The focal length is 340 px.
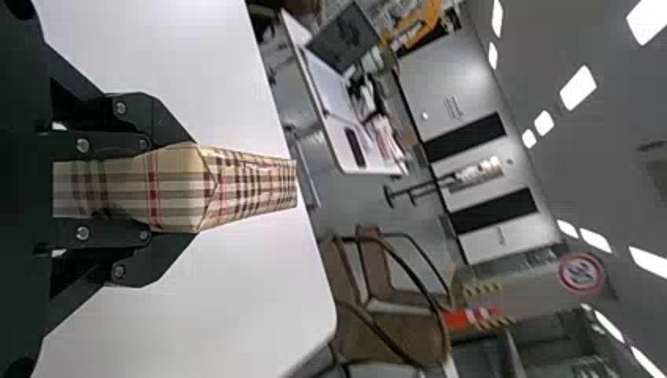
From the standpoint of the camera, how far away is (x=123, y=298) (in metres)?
0.243

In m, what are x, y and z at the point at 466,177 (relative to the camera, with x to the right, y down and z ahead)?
(3.465, -0.280, 9.273)

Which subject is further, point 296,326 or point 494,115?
point 494,115

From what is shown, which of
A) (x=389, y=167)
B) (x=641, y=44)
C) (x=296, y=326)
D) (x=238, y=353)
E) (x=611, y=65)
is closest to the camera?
(x=238, y=353)

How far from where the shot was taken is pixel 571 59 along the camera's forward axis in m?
4.241

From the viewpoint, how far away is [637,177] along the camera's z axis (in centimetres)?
373.4

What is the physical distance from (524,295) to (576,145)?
3.373m

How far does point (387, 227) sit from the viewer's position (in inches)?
171.36

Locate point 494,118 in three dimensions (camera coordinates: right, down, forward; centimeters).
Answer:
(406.4, -178.9, 887.7)

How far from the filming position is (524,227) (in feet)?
28.976

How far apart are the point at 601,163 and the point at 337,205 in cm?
381.1

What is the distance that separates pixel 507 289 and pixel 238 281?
7891mm

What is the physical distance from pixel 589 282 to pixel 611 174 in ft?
4.895

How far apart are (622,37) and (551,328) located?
22.802ft

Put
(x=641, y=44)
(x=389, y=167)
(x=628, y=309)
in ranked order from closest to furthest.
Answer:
(x=389, y=167) → (x=641, y=44) → (x=628, y=309)

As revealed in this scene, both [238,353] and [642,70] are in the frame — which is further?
[642,70]

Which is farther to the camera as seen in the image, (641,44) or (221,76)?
(641,44)

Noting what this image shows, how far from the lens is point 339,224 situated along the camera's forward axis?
2981 millimetres

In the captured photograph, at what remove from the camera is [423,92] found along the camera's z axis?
928.6 cm

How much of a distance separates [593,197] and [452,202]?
4.279m

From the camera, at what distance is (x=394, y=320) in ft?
4.732

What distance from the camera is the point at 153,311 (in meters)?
0.260

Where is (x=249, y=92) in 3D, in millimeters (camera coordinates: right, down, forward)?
(-135, -144, 516)
